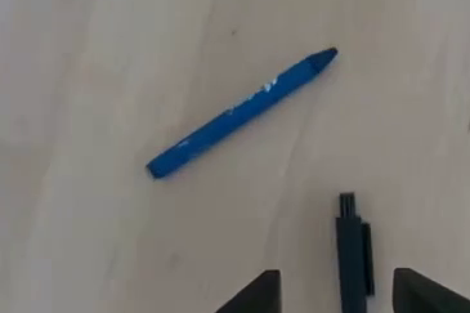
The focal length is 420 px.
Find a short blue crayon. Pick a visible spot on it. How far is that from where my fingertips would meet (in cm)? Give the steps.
Where the fingertips would meet: pixel (337, 292), depth ≈ 10.9 cm
Short blue crayon: pixel (241, 112), depth ≈ 16.7 cm
Forward = object depth - fingertip depth = 16.7 - 10.9 = 5.8 cm
Right of the fingertips ≈ -3.3 cm
Down from the fingertips ≈ -6.2 cm
Distance = sqrt(forward^2 + right^2 + down^2) = sqrt(5.8^2 + (-3.3)^2 + (-6.2)^2) = 9.1 cm
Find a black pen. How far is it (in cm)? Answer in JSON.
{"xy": [353, 312], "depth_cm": 16.5}
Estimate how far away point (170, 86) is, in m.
0.170
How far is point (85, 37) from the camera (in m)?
0.170
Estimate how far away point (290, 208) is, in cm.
17.1
